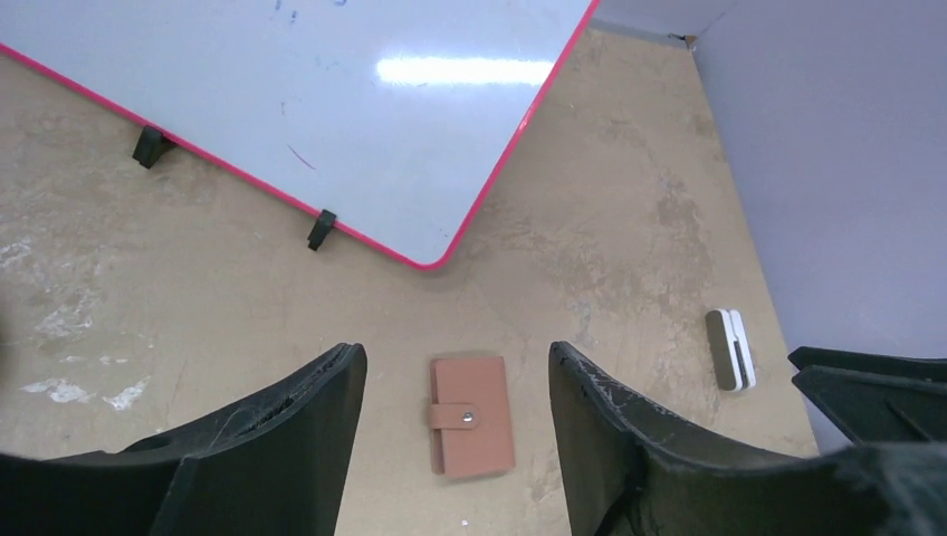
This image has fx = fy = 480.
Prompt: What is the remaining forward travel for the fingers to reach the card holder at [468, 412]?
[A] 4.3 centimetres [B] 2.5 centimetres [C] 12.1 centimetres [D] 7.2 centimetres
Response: C

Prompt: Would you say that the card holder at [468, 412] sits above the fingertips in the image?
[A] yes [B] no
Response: B

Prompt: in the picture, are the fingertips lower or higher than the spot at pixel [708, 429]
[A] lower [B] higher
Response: B

